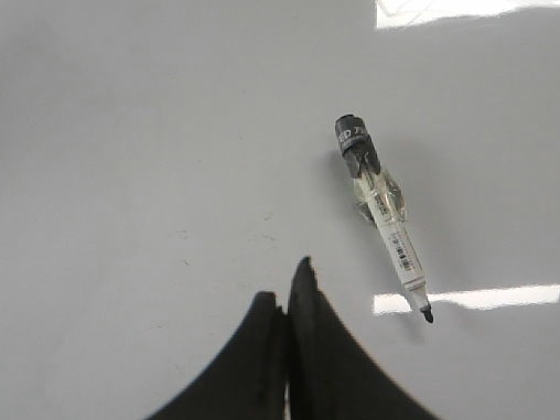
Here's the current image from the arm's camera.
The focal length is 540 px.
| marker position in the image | (x=384, y=215) |
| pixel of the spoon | no spoon in view |
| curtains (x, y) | not in this picture |
